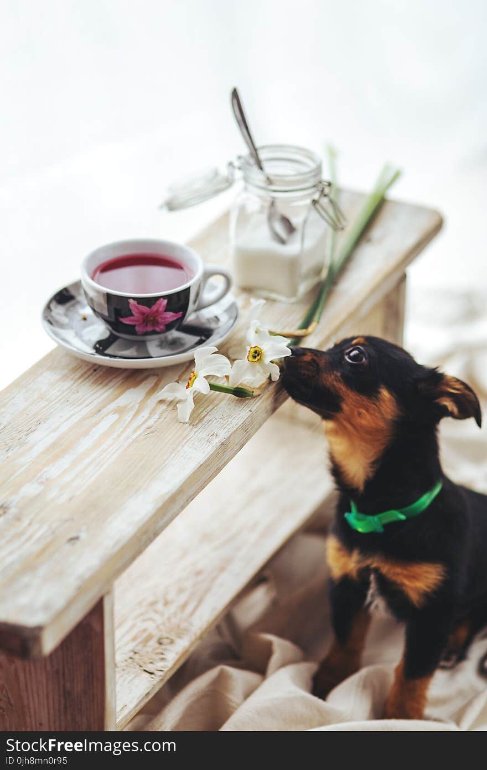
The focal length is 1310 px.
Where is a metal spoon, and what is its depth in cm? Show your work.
Pixel: (250, 142)
Opposite edges: (233, 88), (285, 242)
Span in the image = √((285 − 233)² + (242 − 88)²) = 163 px
Physical span ≈ 13.4 cm
Depth = focal length × physical span / span in the image = 1310 × 13.4 / 163 = 107.7 cm
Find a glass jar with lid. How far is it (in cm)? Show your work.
Pixel: (273, 219)
Opposite edges: (242, 156), (307, 290)
Span in the image = √((307 − 242)² + (290 − 156)²) = 149 px
Physical span ≈ 12.4 cm
Depth = focal length × physical span / span in the image = 1310 × 12.4 / 149 = 109.0 cm
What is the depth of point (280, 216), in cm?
108.4
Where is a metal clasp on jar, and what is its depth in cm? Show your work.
Pixel: (329, 207)
Opposite edges: (319, 183), (339, 229)
Span in the image = √((339 − 319)² + (229 − 183)²) = 50 px
Physical span ≈ 4.4 cm
Depth = focal length × physical span / span in the image = 1310 × 4.4 / 50 = 115.3 cm
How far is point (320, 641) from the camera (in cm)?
121.3
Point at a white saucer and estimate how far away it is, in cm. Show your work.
Pixel: (125, 352)
Opposite edges: (43, 327), (227, 337)
Span in the image = √((227 − 43)² + (337 − 327)²) = 184 px
Physical span ≈ 14.3 cm
Depth = focal length × physical span / span in the image = 1310 × 14.3 / 184 = 101.8 cm
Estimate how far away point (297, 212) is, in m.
1.09
